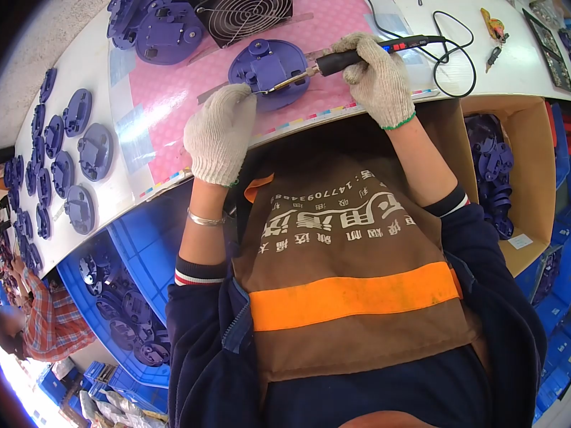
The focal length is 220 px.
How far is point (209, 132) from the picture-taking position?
0.212 metres

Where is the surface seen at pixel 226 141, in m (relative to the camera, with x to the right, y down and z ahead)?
(-0.066, -0.080, 0.226)

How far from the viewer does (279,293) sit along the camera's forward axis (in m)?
0.200

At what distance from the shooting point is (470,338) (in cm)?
11.0

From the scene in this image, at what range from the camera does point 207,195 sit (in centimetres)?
26.5

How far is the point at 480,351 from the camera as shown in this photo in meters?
0.098

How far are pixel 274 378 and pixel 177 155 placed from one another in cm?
31.0

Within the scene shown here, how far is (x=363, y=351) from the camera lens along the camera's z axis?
133 mm

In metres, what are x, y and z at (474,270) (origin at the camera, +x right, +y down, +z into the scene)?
(0.211, 0.063, 0.171)

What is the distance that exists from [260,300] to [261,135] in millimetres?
207

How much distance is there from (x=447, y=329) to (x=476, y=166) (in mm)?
617

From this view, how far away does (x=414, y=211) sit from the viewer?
27.1 cm

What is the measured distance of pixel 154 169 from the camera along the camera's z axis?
30.3 centimetres

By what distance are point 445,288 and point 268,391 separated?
7.06 inches

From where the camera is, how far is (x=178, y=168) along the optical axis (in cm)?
30.1

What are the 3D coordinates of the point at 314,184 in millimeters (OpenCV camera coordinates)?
(48, -49, 363)
